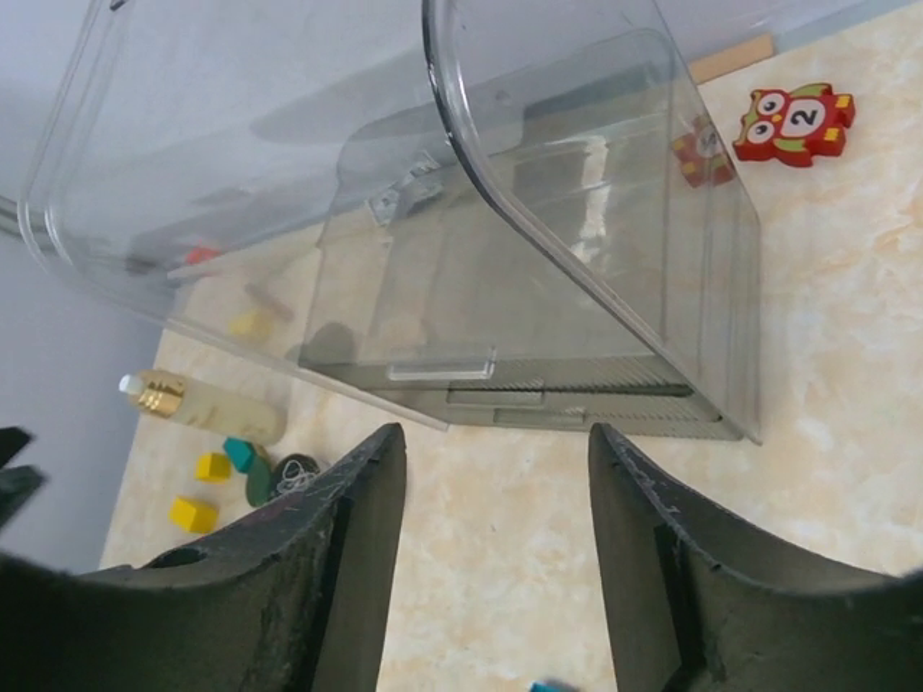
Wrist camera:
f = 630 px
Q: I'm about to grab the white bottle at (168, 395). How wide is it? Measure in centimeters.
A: 4.2 cm
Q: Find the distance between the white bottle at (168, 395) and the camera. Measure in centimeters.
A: 54.3 cm
